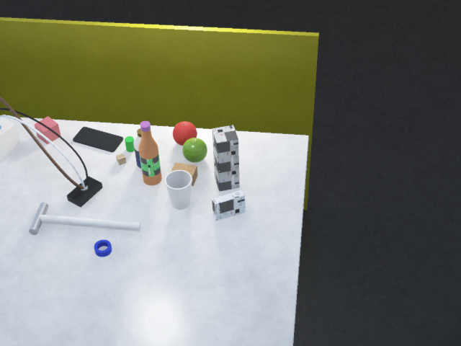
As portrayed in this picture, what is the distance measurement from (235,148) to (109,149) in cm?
48.5

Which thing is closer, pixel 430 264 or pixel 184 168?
pixel 184 168

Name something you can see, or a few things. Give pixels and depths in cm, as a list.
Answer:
- bottle [149, 156]: 232.8 cm

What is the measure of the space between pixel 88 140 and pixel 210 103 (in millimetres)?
567

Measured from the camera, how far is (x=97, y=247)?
222.4cm

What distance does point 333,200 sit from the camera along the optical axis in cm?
331.7

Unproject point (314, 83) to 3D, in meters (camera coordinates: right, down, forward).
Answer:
(0.309, -0.327, 2.803)

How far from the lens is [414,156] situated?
11.487 ft

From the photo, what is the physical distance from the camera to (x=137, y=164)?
2457 millimetres

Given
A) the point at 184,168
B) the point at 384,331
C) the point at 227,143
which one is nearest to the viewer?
the point at 227,143

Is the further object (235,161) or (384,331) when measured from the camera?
(384,331)

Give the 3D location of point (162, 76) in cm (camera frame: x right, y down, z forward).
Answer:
(-25.6, -36.4, 286.4)

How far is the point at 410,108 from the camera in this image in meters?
3.746

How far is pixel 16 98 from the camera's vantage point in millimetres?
3034

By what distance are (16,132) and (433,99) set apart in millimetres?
2152

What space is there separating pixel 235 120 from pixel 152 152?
716 mm

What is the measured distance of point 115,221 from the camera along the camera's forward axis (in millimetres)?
2276

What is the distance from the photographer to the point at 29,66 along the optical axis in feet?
9.552
